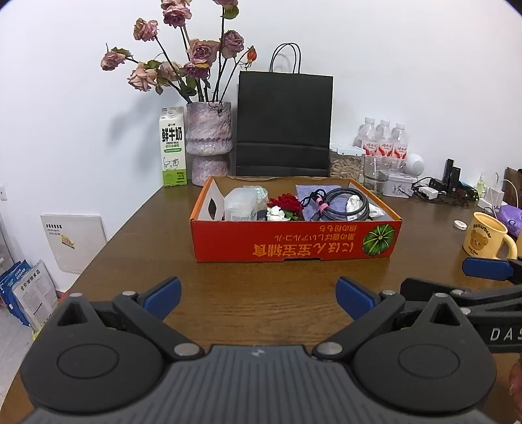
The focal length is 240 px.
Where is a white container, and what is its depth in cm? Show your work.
Position in the image: (241, 201)
Endpoints: (224, 204), (256, 204)
Size in the image = 256 - 224 = 32 px
True size ≈ 5.2 cm
Depth = focal length · true size / size in the image = 240 · 5.2 / 32 = 39.0 cm
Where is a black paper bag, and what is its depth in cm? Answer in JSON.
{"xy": [283, 111], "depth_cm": 59.9}
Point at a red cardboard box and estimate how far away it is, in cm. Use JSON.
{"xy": [218, 240], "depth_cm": 33.9}
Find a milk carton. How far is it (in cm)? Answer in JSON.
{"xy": [171, 119], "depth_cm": 61.7}
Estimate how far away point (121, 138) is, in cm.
72.5
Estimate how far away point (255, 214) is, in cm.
40.2
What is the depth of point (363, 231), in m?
0.345
